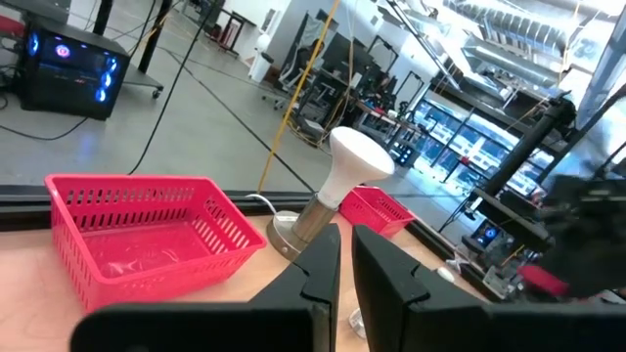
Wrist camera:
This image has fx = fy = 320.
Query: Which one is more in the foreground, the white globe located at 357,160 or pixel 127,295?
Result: pixel 127,295
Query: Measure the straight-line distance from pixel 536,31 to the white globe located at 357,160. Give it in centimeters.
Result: around 396.9 centimeters
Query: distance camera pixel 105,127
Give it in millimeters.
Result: around 2097 millimeters
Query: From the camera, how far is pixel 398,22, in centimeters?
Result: around 463.6 centimeters
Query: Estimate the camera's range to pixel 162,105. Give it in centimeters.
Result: around 294.1 centimeters
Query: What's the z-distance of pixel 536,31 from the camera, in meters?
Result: around 3.260 meters
